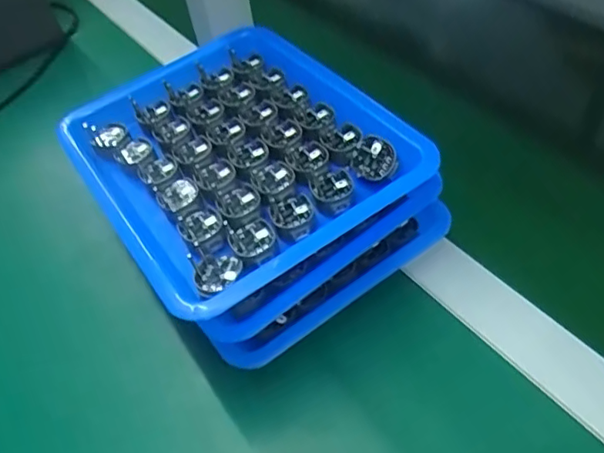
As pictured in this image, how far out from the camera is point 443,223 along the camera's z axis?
1.191 feet

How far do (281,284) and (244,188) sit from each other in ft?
0.213

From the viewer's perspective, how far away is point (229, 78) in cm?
41.9

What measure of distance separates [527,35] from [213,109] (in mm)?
1427

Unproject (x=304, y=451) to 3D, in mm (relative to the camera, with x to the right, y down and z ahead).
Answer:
(1, 123, 309)

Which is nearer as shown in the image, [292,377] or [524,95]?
[292,377]

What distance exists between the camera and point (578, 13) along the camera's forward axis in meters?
1.045

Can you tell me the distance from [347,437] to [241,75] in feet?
0.866

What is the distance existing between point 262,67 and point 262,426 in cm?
25.4

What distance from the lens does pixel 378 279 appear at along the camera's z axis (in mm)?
345

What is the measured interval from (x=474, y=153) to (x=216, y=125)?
155.0cm

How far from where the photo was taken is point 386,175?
0.329 metres

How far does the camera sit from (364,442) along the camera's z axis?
302 mm

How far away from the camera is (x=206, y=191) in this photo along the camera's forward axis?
0.337 m

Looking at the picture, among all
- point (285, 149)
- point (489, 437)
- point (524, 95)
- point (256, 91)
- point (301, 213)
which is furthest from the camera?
point (524, 95)

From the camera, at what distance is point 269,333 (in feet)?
1.090

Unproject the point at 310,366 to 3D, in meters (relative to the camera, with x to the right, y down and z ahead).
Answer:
(0.005, 0.081, 0.326)

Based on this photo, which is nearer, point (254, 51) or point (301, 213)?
point (301, 213)

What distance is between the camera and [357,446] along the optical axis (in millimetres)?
302

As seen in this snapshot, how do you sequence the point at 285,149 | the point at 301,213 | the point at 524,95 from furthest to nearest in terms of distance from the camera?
1. the point at 524,95
2. the point at 285,149
3. the point at 301,213

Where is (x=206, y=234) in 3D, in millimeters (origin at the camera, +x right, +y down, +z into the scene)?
(-55, 5, 323)

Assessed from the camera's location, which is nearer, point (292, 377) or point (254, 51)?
point (292, 377)

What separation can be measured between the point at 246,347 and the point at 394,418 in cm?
9.0
